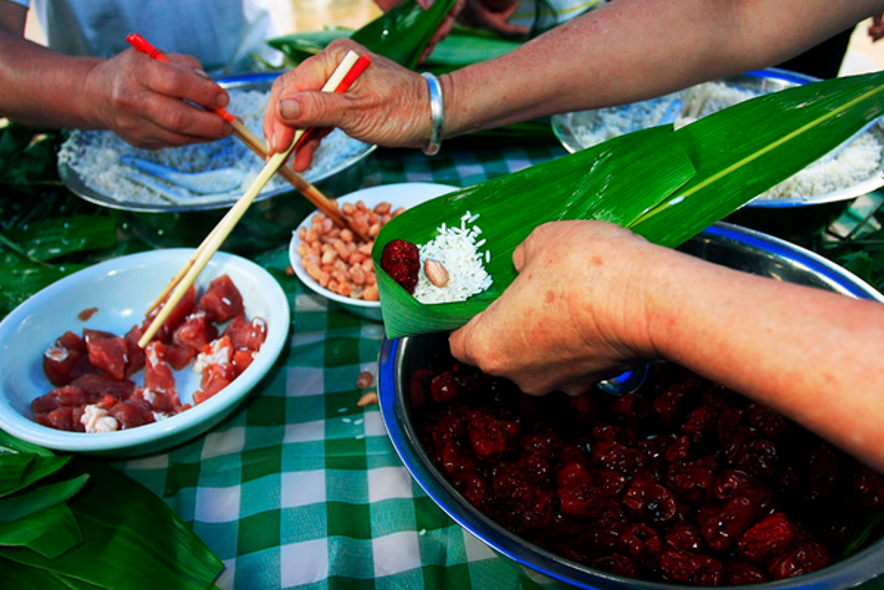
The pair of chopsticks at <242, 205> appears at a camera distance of 0.554m.
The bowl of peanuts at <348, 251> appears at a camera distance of 0.626m.
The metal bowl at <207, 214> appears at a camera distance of 0.646m.
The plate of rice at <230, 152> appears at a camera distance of 0.763m.
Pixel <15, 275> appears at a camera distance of 0.651m.
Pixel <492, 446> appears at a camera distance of 0.456m.
